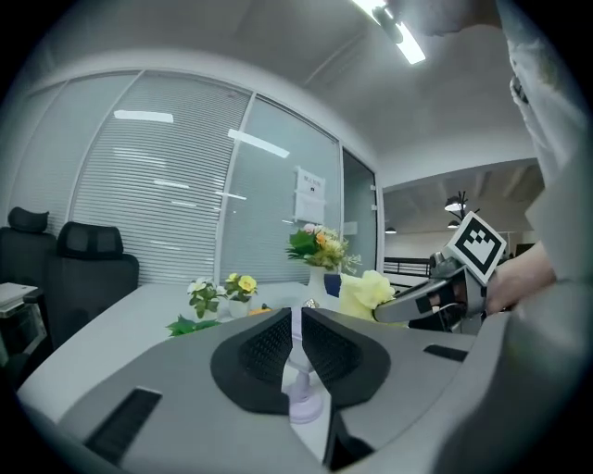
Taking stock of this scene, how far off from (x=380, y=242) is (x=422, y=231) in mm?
1180

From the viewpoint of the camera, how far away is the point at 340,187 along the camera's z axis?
147.4 cm

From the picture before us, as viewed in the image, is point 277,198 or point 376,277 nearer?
point 376,277

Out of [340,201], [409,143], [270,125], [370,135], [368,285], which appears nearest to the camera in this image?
[368,285]

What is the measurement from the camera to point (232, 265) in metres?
0.85

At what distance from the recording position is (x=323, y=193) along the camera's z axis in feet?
4.36

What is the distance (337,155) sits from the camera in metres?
1.52

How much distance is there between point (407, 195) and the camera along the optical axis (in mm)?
2078

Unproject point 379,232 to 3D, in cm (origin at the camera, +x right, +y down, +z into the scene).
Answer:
(129.6, -9.0, 201.2)

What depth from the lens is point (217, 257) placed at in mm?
792

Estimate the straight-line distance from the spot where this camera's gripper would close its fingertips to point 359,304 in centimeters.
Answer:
11.2

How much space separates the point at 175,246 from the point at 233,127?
963 millimetres

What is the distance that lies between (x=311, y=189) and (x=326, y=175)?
1.015 ft

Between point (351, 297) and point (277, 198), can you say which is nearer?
point (351, 297)

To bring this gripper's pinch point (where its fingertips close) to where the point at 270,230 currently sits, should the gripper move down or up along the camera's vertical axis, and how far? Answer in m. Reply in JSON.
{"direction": "up", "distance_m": 0.116}

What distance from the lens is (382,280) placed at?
6.86 inches

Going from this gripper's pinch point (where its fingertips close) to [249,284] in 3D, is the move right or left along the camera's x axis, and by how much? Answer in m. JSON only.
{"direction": "left", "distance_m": 0.168}

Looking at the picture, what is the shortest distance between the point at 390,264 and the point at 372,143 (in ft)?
7.70

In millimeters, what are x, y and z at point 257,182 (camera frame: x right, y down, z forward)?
(-293, -411, 967)

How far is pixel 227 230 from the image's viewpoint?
847 mm

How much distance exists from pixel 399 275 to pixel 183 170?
10.559 feet

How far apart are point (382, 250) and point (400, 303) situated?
7.256 feet

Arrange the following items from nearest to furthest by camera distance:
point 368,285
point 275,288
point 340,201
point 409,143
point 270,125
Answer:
point 368,285 < point 275,288 < point 270,125 < point 340,201 < point 409,143

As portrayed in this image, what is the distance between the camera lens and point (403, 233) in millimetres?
2542

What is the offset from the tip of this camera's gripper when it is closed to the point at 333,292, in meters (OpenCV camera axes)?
(0.265, 0.352, 0.889)

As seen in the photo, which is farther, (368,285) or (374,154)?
(374,154)

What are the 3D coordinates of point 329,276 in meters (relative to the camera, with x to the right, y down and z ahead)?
(0.270, 0.316, 1.125)
